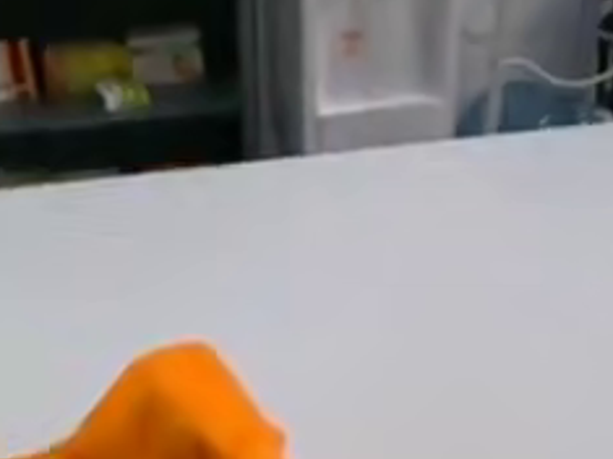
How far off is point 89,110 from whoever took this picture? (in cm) Around 166 cm
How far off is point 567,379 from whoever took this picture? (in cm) Around 41 cm
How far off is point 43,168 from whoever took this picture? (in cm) Around 188 cm
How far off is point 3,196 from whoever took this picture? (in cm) Around 58 cm
